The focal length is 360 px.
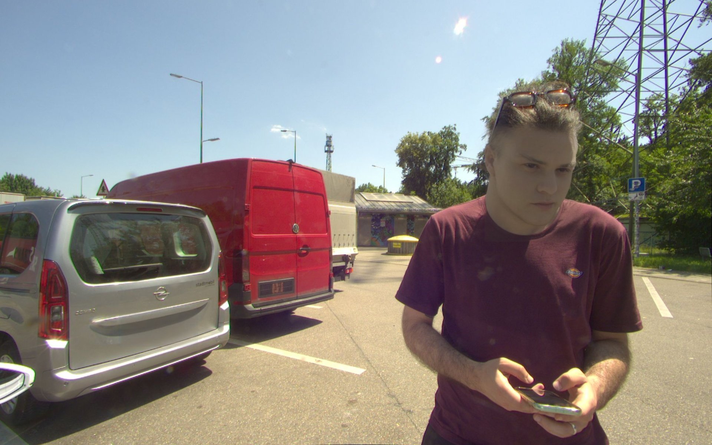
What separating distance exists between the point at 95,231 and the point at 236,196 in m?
2.02

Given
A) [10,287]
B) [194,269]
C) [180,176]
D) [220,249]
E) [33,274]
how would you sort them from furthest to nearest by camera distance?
[180,176]
[220,249]
[194,269]
[10,287]
[33,274]

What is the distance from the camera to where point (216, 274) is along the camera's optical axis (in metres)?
3.86

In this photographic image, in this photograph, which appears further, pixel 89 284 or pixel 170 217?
pixel 170 217

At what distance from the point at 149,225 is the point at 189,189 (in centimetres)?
253

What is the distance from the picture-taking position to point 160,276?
10.8 ft

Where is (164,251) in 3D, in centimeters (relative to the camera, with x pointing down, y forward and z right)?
(23, 397, -210)

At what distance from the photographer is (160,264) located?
3.31 m

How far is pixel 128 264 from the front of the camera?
3193 mm

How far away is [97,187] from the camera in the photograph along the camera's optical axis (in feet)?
53.1

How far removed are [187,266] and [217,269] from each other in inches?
13.4

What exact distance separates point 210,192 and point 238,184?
61 centimetres

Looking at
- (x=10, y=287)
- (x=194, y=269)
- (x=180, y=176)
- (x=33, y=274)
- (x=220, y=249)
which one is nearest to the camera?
(x=33, y=274)

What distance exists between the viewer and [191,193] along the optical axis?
18.5ft

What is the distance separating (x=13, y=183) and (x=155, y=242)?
87808 millimetres

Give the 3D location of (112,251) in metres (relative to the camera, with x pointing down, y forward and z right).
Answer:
(0.18, 3.04, -2.04)

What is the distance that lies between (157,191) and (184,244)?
3346mm

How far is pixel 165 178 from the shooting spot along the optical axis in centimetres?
623

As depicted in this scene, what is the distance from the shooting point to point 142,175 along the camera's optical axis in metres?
6.92

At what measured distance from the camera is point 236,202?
4978mm

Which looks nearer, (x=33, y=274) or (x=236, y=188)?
(x=33, y=274)

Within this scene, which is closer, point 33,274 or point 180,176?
point 33,274

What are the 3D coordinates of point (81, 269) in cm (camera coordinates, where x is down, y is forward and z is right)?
(30, 283, -213)
